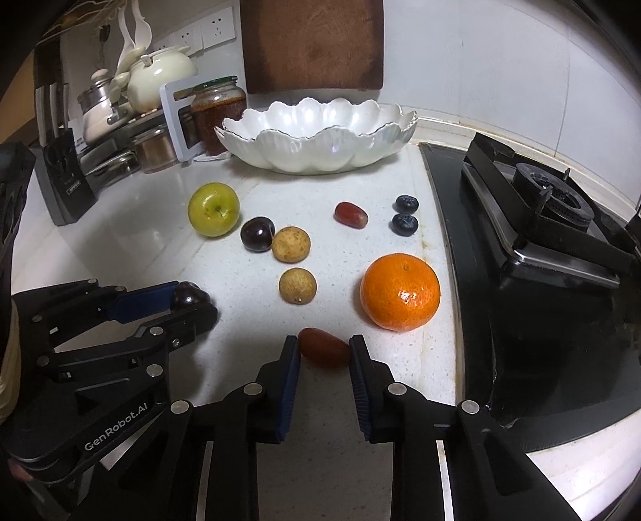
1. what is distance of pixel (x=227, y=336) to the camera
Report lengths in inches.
5.5 inches
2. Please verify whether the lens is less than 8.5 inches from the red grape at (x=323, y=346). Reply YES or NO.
YES
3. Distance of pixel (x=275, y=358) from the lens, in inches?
5.1 inches
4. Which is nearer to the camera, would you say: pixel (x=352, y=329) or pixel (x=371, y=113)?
pixel (x=352, y=329)
